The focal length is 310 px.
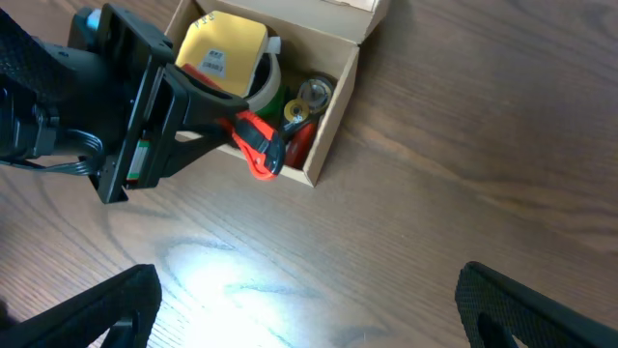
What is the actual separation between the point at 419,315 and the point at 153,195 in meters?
0.346

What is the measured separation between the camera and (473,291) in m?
0.085

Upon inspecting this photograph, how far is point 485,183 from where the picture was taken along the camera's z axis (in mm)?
359

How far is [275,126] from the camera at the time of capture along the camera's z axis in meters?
0.372

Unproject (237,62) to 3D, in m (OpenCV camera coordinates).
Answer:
(-0.068, -0.108, 0.308)

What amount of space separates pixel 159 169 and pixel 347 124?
0.816 ft

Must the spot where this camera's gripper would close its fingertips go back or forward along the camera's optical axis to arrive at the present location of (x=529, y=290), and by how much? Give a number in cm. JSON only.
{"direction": "back", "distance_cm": 2.3}

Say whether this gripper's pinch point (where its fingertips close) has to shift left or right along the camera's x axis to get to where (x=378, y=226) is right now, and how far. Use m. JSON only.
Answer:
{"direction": "right", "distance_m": 0.083}

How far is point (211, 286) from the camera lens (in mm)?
368

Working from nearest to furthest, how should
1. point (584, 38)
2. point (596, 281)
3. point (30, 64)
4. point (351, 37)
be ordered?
point (30, 64) → point (351, 37) → point (596, 281) → point (584, 38)

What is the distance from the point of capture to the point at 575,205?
345mm

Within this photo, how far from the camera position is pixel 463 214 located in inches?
13.97

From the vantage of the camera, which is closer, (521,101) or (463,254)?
(463,254)

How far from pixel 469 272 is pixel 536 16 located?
17.58 inches

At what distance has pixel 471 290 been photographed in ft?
0.284

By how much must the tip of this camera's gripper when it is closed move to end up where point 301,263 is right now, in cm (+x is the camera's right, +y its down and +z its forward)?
(-0.5, 7.0, 26.8)

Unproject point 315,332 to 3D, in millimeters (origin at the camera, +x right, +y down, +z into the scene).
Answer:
(10, 178, 348)

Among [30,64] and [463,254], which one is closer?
[30,64]

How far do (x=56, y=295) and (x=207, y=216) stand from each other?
212mm

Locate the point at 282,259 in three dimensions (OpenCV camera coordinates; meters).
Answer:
(-0.028, 0.101, 0.366)

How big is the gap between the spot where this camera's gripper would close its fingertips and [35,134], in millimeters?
138

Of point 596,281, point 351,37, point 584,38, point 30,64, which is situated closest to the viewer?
point 30,64

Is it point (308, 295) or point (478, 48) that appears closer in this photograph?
point (308, 295)

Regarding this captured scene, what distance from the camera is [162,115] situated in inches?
6.85

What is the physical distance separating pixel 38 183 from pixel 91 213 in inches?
3.56

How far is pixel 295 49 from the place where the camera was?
13.75 inches

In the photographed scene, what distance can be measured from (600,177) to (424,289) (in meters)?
0.235
